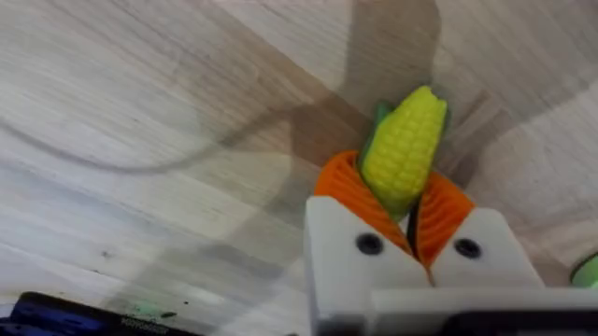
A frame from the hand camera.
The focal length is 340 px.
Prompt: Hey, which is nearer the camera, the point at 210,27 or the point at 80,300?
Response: point at 210,27

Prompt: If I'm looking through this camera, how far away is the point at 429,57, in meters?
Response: 0.161

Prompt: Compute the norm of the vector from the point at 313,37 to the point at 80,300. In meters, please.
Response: 0.264

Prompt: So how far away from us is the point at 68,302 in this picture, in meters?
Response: 0.268

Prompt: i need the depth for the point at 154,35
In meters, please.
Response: 0.153

